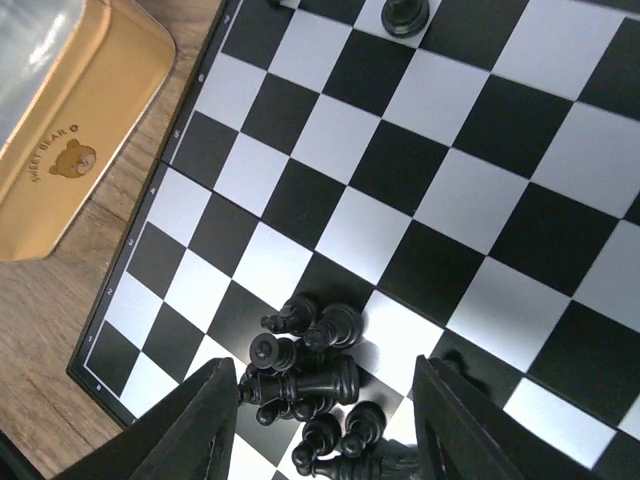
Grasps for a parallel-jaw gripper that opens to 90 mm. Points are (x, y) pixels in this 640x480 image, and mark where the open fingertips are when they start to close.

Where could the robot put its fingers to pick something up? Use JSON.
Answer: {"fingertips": [[222, 364], [405, 349]]}

